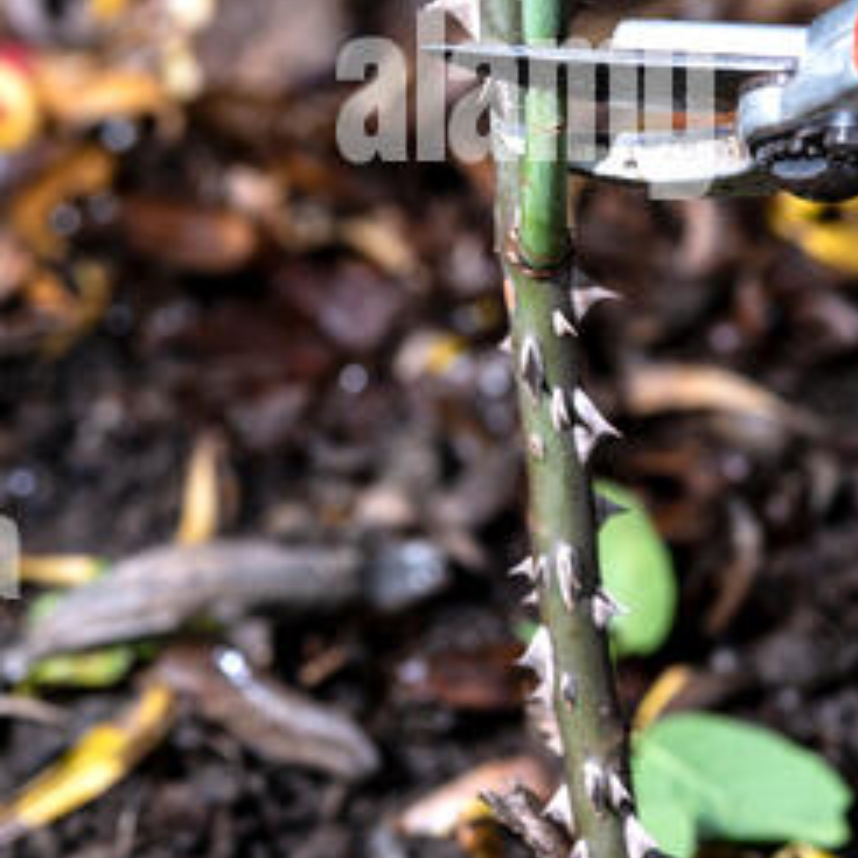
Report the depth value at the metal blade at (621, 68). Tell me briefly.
The metal blade at (621, 68) sits about 45.4 centimetres away.
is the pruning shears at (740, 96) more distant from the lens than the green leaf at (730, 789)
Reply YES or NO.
NO
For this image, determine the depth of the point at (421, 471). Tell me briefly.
Looks like 69.7 centimetres.
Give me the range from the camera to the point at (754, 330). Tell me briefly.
Close to 73.5 centimetres.
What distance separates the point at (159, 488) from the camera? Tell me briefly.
Looks like 69.6 centimetres.
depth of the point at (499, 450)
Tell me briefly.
I'd estimate 70.1 centimetres.
